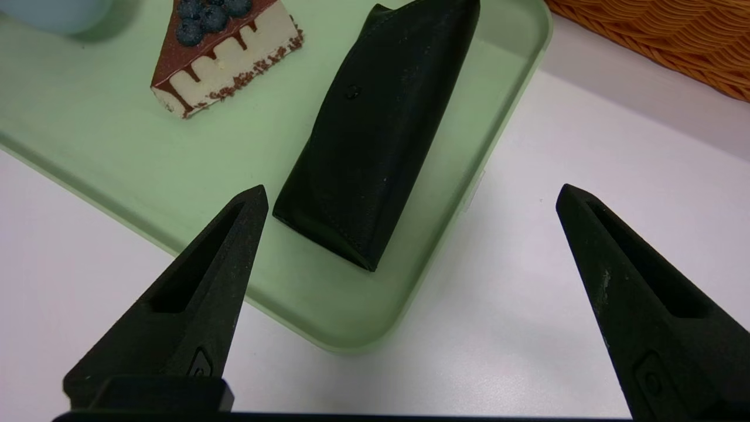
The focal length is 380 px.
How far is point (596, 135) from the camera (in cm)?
24.6
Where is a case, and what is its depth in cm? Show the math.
Pixel: (375, 135)
Endpoints: (328, 90), (433, 140)
Size in pixels = sqrt((433 - 328)^2 + (140 - 90)^2) = 116 px
Real size ≈ 6.8 cm
Distance from the camera = focal length * real size / size in pixels = 380 * 6.8 / 116 = 22.3 cm
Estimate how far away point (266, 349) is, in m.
0.22
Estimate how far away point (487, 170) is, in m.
0.24
